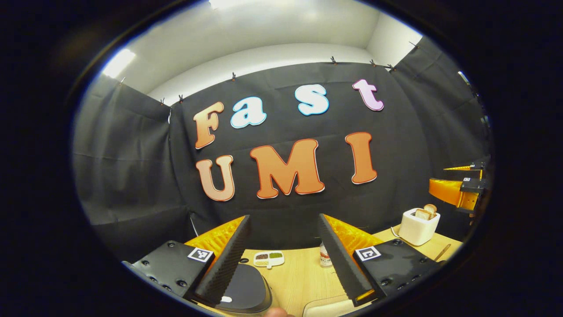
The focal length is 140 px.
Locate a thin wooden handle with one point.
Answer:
[442, 252]

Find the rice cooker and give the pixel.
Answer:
[244,288]

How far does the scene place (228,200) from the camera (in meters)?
0.837

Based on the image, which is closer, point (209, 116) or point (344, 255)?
point (344, 255)

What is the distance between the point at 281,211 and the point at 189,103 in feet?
4.045

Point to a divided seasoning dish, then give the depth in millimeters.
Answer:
(268, 258), 572 millimeters

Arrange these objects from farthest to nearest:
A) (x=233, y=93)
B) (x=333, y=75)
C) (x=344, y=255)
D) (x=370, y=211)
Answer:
(x=233, y=93), (x=333, y=75), (x=370, y=211), (x=344, y=255)

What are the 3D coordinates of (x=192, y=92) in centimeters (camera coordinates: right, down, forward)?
(-85.5, -73.0, 99.7)

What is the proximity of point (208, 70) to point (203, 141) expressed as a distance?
2.873ft

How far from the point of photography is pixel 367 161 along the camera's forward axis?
63.0cm

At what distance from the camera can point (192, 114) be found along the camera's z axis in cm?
93.5

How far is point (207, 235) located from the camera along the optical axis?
0.088 m

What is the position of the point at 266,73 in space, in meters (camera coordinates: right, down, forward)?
(-0.115, -0.718, 0.847)

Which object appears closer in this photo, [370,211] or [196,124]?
[370,211]

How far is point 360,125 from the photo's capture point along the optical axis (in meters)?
0.678

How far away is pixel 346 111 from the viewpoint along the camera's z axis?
713 mm

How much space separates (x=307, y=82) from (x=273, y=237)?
1135 millimetres

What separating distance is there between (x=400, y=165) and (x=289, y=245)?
822mm

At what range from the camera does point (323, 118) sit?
0.730 metres

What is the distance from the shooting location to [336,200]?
0.659 m

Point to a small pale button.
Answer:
[226, 299]
